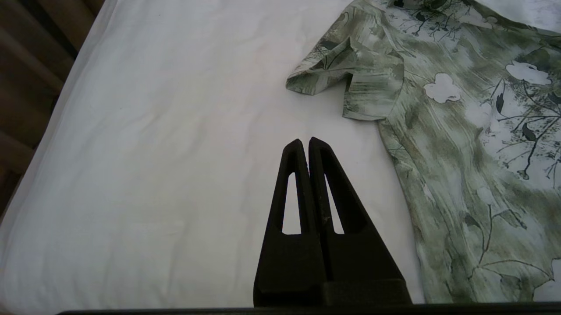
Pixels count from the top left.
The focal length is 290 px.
Estimate the camera's range to the point at (194, 194). (in inches) -> Approximately 11.2 in.
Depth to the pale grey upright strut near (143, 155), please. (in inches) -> Not found.
